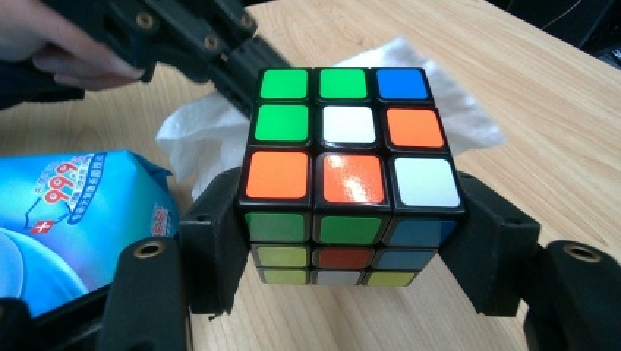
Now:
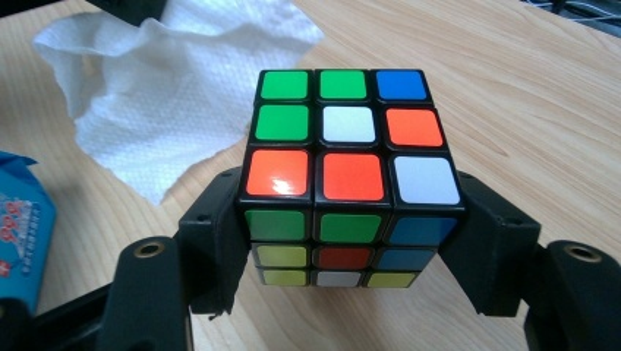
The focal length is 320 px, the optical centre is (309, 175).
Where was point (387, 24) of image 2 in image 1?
[484, 82]
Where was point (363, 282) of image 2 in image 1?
on the gripper
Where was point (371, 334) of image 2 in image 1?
out of view
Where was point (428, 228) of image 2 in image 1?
on the gripper
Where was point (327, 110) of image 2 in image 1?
moved
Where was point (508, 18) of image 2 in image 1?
[615, 92]
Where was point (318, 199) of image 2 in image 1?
moved
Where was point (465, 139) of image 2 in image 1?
[559, 218]
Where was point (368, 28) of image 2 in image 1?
[464, 84]
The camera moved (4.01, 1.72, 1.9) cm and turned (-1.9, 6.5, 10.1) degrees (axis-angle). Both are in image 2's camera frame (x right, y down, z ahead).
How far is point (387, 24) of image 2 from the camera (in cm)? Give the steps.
Same point in image 1: (484, 82)
Lens distortion: small
Corrected for the turn = (484, 82) rotated by (1.9, -6.5, -10.1) degrees = (423, 50)
Shift in x = 423 - 387 = 36 px
Pixels from centre = 423 - 309 = 114 px
Depth = (focal length · move right - pixels from centre · move ahead) / shift = (320 · 4.01 - 114 · 1.9) / 36 = (1283.2 - 216.6) / 36 = 1066.6 / 36 = 29.6 cm
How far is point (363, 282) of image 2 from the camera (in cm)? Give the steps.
Same point in image 1: it moves with the camera, so can't triangulate
Depth by eye ≈ 10.4 cm
